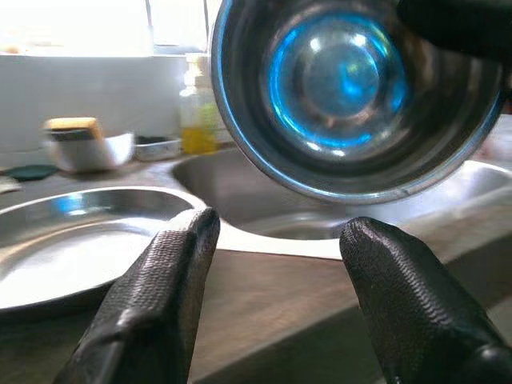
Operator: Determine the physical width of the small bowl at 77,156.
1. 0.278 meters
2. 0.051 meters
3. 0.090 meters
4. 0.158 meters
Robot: 2.
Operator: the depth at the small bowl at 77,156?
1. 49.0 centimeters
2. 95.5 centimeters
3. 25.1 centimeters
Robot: 1.
